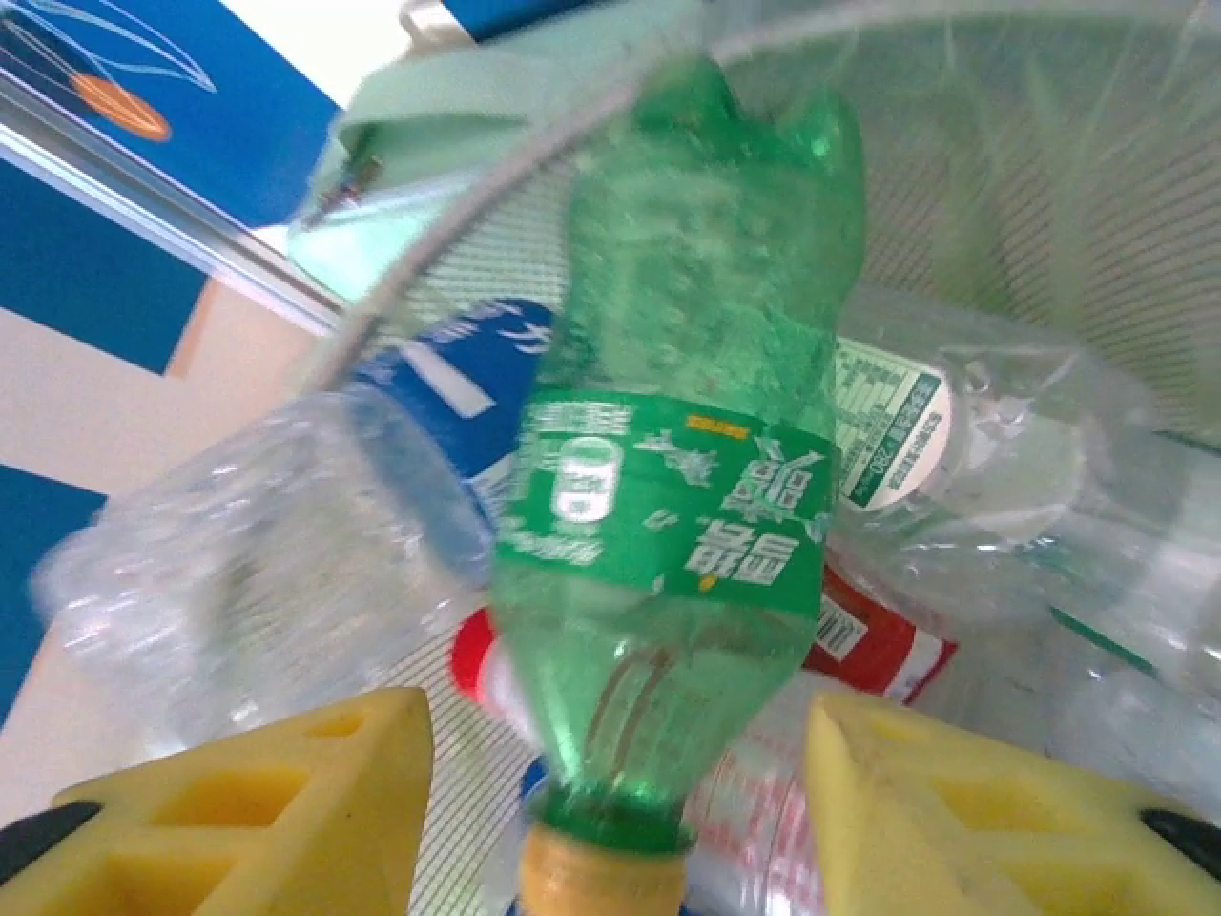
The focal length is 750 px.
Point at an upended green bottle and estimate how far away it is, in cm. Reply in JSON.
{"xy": [659, 577], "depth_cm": 11.9}
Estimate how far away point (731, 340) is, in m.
0.128
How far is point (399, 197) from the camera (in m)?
0.325
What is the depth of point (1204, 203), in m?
0.140
